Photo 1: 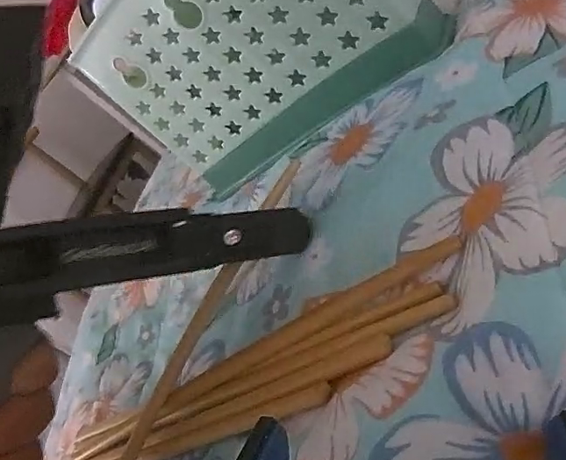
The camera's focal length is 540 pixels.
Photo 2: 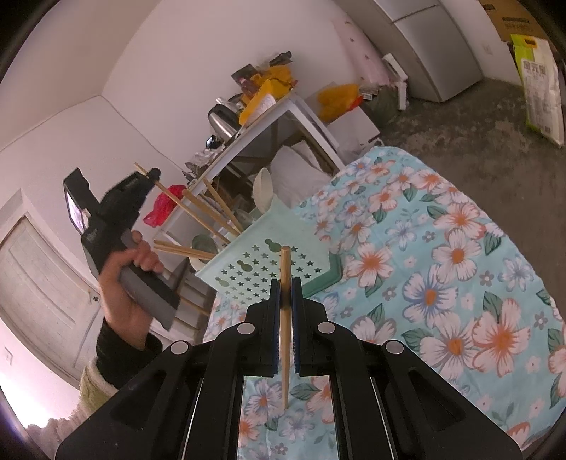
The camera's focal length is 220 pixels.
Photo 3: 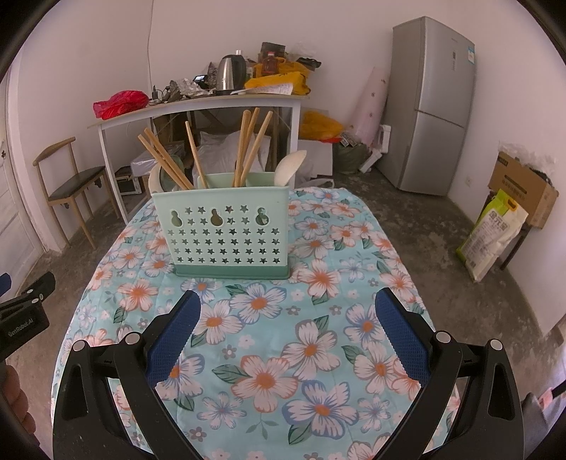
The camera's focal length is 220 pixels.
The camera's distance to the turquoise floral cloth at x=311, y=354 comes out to 8 in.
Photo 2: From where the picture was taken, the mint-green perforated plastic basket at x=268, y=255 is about 11 in away.
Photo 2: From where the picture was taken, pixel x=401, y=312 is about 8 in away.
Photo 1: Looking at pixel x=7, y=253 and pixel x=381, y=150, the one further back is pixel x=381, y=150.
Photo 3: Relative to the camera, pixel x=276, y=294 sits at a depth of 11 in.
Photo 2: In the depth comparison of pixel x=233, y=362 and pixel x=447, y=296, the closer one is pixel x=233, y=362.
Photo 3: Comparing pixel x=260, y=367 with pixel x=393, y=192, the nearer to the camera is pixel x=260, y=367.
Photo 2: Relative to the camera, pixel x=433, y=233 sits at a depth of 9 in.
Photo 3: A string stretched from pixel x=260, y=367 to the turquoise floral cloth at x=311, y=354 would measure 2 in.
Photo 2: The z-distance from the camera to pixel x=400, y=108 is 58 in.
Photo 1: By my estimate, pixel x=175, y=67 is 11 in from the camera.
